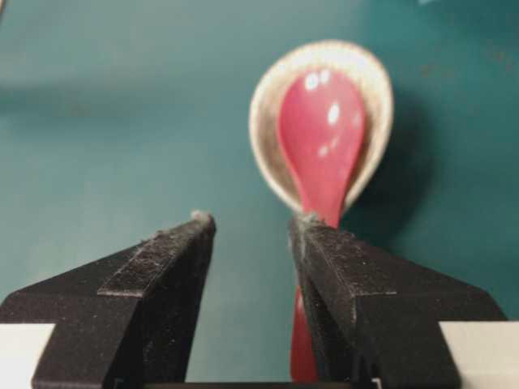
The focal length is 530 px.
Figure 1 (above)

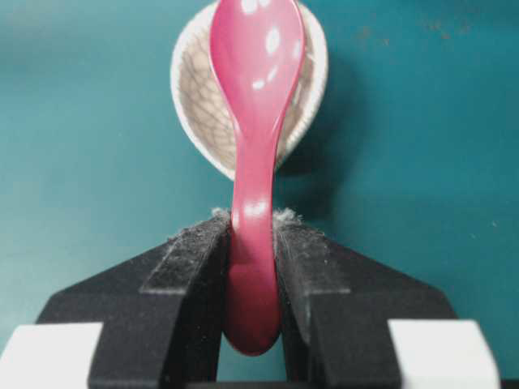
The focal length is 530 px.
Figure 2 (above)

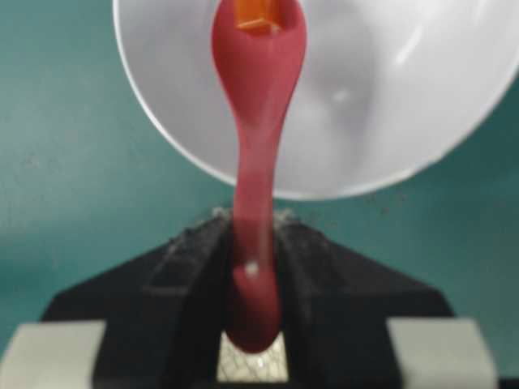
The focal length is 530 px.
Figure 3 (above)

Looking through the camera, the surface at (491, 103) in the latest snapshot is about 16.9 cm away.
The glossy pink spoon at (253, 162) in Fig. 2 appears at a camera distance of 16.6 cm.
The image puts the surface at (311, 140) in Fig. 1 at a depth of 24.1 cm.
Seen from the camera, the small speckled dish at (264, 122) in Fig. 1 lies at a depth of 24.8 cm.
